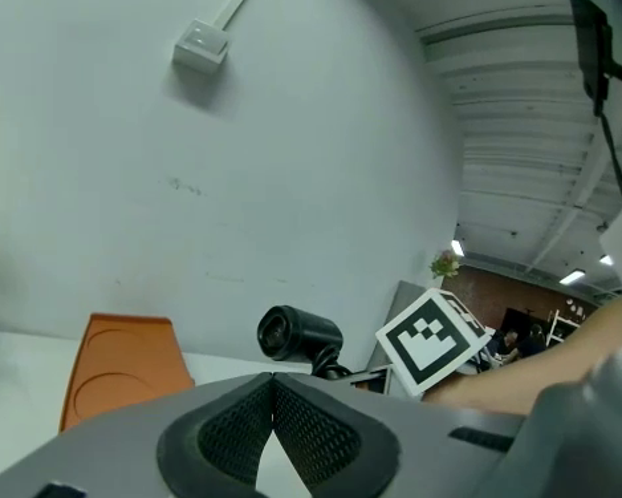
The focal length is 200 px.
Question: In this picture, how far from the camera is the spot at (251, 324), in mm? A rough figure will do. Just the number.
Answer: 423

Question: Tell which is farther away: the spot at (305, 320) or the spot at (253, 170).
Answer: spot at (253, 170)

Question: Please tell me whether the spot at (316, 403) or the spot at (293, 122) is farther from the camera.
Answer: spot at (293, 122)

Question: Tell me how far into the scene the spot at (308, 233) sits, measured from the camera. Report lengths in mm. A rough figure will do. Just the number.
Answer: 500

